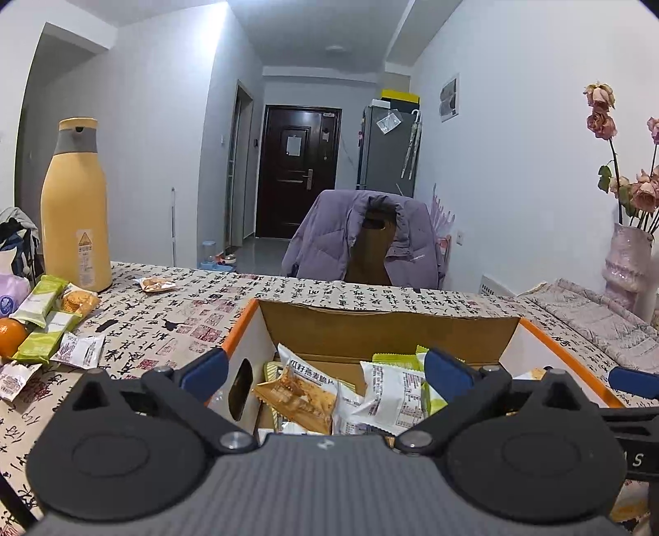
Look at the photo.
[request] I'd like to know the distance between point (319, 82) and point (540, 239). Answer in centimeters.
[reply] 420.6 centimeters.
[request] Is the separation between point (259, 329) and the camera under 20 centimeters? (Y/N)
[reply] N.
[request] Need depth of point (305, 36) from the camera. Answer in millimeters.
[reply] 2806 millimeters.
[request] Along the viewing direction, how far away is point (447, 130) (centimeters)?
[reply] 202.9 centimeters.
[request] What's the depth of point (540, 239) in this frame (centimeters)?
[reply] 101.1 centimeters.
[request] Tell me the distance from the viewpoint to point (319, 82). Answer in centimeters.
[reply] 402.5 centimeters.
